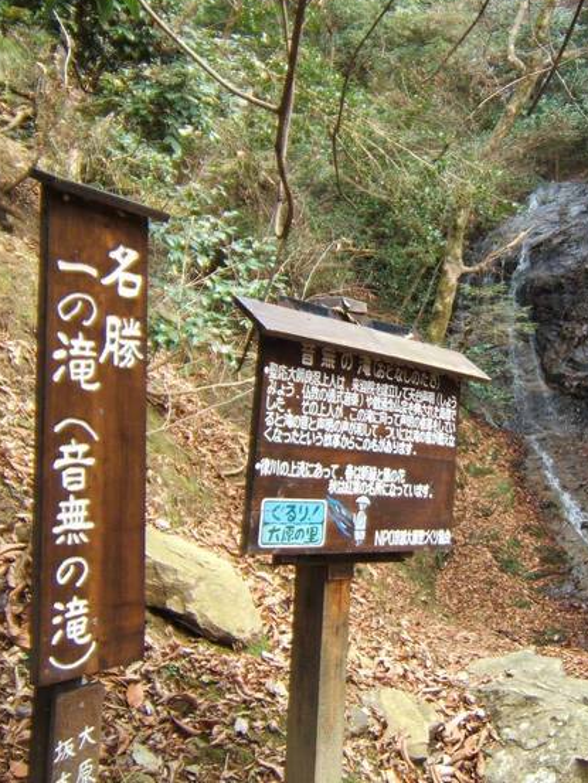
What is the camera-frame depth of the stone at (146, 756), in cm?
407.0
